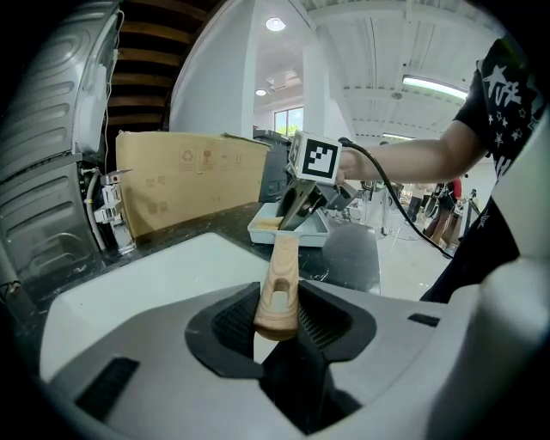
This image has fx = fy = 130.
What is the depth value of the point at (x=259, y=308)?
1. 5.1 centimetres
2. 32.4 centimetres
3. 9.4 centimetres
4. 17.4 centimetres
3. 9.4 centimetres
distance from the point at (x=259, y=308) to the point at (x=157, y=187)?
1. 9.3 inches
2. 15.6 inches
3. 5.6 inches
2. 15.6 inches
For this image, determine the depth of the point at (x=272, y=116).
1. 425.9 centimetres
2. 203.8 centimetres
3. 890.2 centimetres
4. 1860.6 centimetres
1. 425.9 centimetres
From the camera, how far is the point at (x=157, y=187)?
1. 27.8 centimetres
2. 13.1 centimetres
1. 27.8 centimetres
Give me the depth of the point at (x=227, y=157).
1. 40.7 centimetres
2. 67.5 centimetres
1. 40.7 centimetres
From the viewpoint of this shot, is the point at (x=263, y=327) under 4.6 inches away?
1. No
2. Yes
2. Yes
